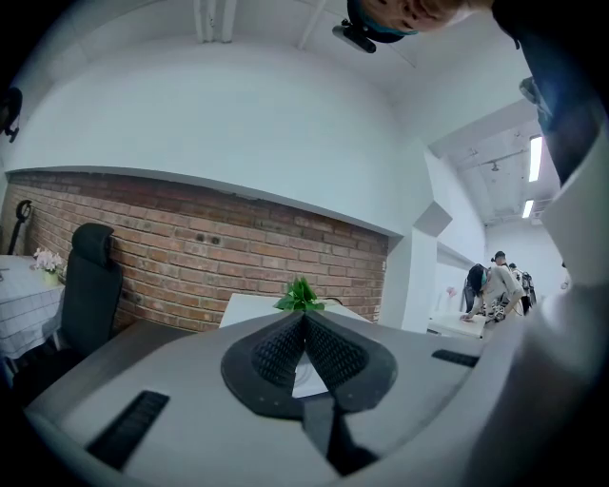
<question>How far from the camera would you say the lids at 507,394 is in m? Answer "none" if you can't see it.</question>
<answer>none</answer>
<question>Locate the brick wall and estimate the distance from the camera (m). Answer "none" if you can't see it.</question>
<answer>209,252, 0.555 meters</answer>
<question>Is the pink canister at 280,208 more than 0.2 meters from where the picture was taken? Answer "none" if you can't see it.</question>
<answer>none</answer>
